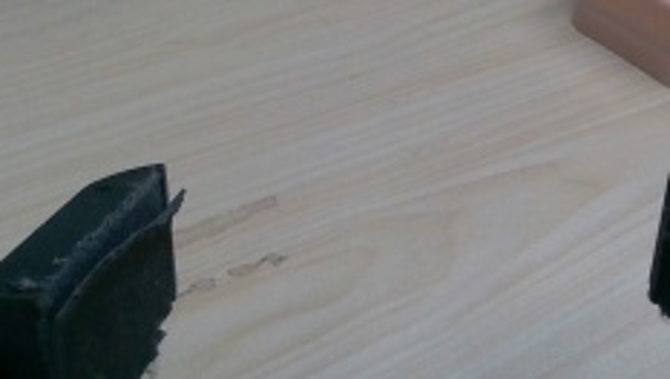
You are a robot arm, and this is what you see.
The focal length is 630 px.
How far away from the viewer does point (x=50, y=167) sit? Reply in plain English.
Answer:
In this image, the depth of point (x=50, y=167) is roughly 0.252 meters.
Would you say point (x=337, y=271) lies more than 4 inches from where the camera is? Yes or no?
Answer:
yes
